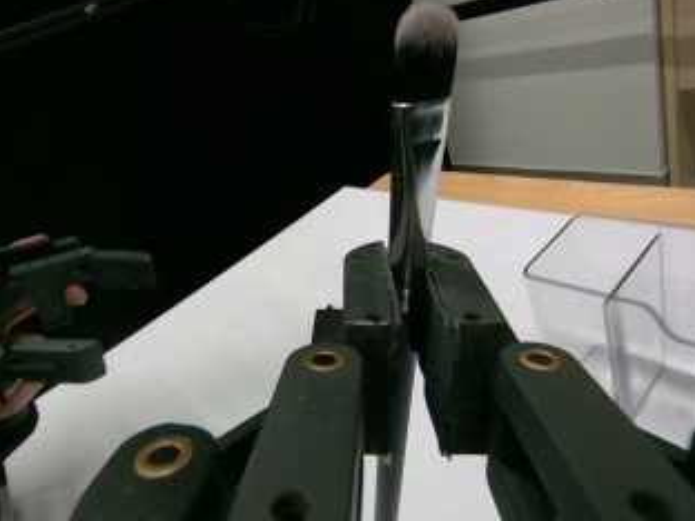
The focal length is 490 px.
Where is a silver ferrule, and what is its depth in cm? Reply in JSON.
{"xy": [422, 119], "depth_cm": 8.1}
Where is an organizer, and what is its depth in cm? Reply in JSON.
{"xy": [687, 310], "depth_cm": 25.3}
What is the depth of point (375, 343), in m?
0.079
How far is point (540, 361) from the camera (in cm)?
7.2
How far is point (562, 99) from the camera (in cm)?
149.7
